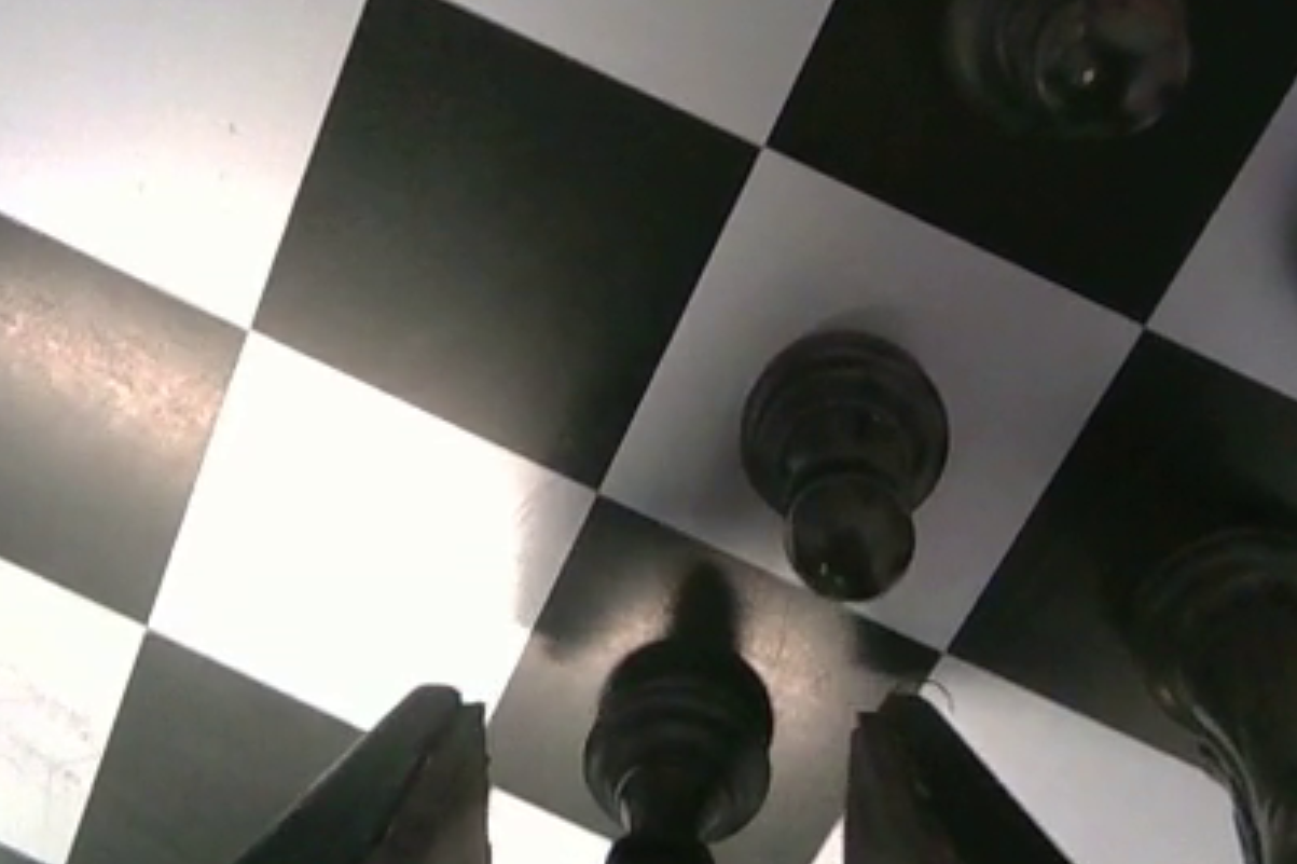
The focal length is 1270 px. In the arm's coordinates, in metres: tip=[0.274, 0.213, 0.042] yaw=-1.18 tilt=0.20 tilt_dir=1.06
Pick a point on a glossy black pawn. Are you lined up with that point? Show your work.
Glossy black pawn: at (845, 428)
Going straight down, the gripper lands at: (687, 725)
Error right in the picture: about 0.011 m
Error up in the picture: about 0.027 m
Picture right, in the arm's axes = (cos(yaw), sin(yaw)) = (cos(-1.18), sin(-1.18)) = (0.381, -0.925)
Picture up, in the arm's axes = (-sin(yaw), cos(yaw)) = (0.925, 0.381)
Move = error right * picture right + error up * picture up = 0.011 * (0.381, -0.925) + 0.027 * (0.925, 0.381) = (0.029, 0.000) m
New position = tip + move = (0.274, 0.213) + (0.029, 0.000) = (0.303, 0.213) m
Length of the move = sqrt(0.029^2 + 0.000^2) = 0.029 m
Lined up (within 0.02 m)? 0.029 >= 0.02, so no
